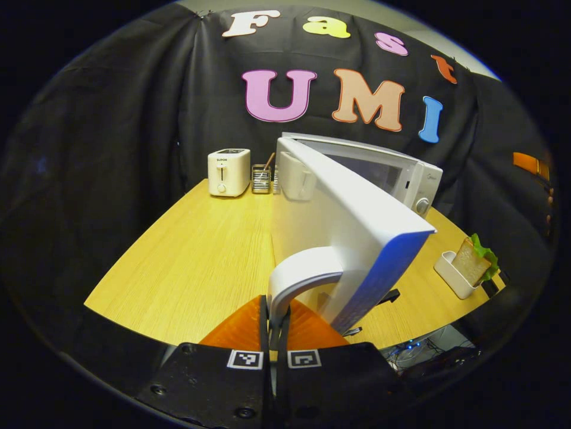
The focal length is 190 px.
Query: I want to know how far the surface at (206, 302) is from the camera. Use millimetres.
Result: Looks like 254 millimetres.
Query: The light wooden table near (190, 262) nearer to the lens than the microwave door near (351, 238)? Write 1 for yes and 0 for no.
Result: 0
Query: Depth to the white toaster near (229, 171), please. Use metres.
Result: Depth: 0.581 metres.
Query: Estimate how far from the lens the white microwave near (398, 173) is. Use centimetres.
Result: 39.7 centimetres or so.
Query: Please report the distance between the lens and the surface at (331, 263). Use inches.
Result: 3.9 inches, roughly.
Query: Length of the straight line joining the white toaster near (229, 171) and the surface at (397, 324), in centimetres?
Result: They're about 62.9 centimetres apart.
